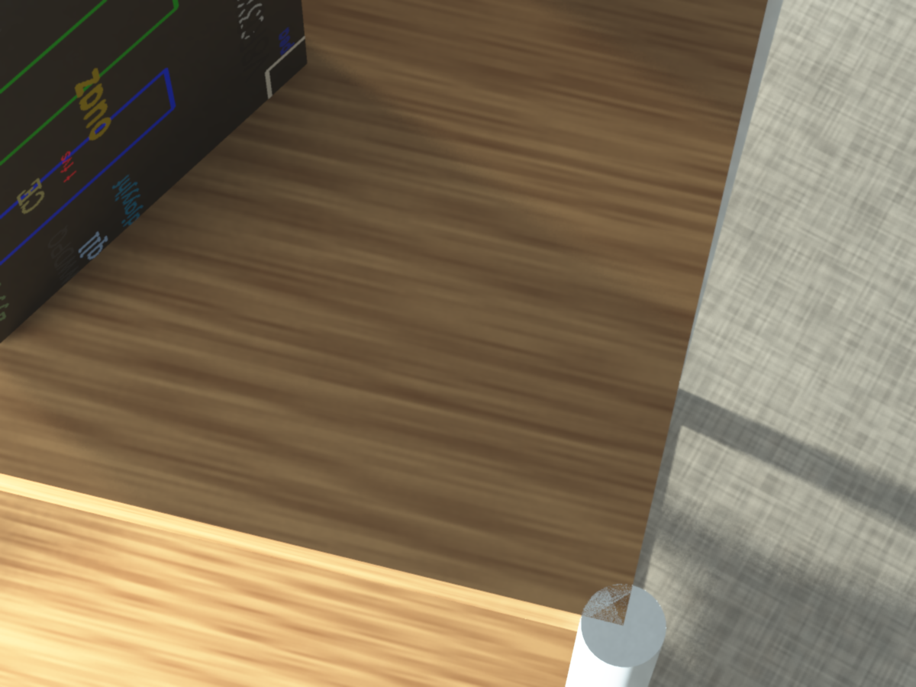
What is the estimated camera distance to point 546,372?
0.532m

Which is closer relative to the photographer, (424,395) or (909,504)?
(424,395)

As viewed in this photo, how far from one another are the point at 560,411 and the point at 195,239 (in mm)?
89

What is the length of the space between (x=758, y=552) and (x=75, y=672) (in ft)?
1.843

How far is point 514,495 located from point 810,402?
758 millimetres

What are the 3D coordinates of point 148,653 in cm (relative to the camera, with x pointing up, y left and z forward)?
(-9.2, 9.2, 73.8)

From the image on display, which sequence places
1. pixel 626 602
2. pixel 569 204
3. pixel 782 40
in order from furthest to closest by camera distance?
pixel 782 40, pixel 569 204, pixel 626 602

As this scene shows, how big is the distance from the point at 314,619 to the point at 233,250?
225mm

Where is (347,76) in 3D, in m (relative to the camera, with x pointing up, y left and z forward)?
(0.060, 0.025, 0.558)

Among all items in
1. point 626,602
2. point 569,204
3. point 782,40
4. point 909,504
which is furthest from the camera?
point 782,40

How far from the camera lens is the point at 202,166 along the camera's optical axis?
0.549 metres

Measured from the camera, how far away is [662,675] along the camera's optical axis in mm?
1208

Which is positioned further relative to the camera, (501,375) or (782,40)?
(782,40)

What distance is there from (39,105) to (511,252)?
119mm

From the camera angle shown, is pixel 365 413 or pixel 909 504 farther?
pixel 909 504

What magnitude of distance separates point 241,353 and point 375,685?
22.6cm

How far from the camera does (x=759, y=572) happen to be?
4.029 ft

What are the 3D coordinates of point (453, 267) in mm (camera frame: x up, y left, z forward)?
(17, 1, 541)

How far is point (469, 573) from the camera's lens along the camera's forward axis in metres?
0.516

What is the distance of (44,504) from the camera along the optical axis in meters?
0.754

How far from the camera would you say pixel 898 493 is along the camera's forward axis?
124.4cm

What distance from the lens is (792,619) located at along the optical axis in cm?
121.9

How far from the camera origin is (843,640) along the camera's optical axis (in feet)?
3.989
